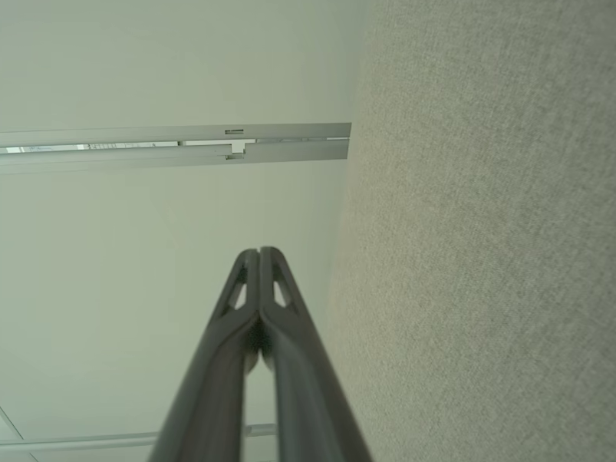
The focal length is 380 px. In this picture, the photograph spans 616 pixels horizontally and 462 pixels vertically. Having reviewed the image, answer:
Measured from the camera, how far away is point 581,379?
0.16 meters

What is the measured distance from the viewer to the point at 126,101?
58.9cm

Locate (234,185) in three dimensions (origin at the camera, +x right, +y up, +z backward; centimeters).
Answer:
(-14.4, 9.0, -73.3)

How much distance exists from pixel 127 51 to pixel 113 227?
1.087 ft

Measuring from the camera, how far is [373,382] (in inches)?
14.03

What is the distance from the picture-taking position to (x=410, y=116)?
0.28 meters

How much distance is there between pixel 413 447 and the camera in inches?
11.24

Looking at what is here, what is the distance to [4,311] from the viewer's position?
29.25 inches

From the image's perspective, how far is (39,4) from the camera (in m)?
0.49

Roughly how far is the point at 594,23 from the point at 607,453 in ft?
0.51

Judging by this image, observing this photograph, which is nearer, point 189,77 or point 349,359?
point 349,359

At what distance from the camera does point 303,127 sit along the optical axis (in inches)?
27.55

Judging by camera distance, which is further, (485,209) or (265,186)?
(265,186)

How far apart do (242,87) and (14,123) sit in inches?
15.49

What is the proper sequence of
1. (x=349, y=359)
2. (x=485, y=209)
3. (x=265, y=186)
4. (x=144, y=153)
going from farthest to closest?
(x=265, y=186) > (x=144, y=153) > (x=349, y=359) > (x=485, y=209)

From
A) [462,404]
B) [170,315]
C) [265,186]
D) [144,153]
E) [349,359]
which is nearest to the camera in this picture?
[462,404]

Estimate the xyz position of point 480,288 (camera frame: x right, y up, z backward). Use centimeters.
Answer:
(8.8, -2.9, -21.0)

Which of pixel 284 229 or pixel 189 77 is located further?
pixel 284 229

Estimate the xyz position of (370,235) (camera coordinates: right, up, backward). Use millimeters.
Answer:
(56, -4, -354)

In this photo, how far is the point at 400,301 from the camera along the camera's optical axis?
0.29 metres

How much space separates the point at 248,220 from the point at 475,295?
1.995ft

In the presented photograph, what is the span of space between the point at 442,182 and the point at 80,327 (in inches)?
34.01
